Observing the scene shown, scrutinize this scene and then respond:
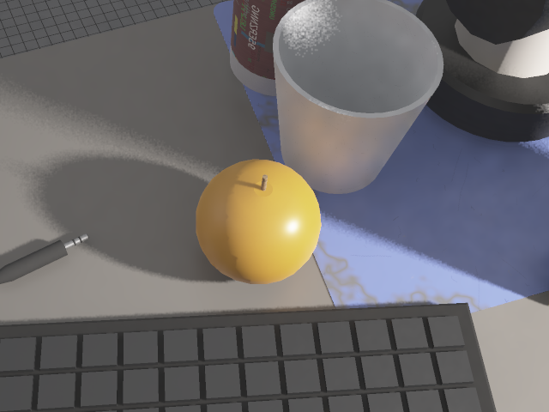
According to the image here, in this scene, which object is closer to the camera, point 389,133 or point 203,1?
point 389,133

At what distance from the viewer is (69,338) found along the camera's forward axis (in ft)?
1.20

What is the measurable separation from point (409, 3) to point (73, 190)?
0.901 ft

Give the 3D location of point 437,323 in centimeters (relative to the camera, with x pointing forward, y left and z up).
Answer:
(38.9, -8.3, -5.9)

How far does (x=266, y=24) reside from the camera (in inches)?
17.24

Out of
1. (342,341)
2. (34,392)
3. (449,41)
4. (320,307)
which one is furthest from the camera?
(449,41)

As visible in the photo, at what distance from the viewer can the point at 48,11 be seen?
1.50 m

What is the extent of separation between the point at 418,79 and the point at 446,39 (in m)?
0.07

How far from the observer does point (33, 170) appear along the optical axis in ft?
1.43

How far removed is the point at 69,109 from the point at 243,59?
0.11m

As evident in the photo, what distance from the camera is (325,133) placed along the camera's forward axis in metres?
0.39

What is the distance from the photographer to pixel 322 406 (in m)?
0.36

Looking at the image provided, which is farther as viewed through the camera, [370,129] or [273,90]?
[273,90]

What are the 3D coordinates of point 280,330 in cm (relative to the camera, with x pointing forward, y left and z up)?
(37.9, -0.3, -6.1)

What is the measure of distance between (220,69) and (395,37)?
0.12 metres

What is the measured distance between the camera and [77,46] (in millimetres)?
493

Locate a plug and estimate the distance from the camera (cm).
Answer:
[38, 259], 39.6 cm

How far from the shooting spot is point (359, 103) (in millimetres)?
467
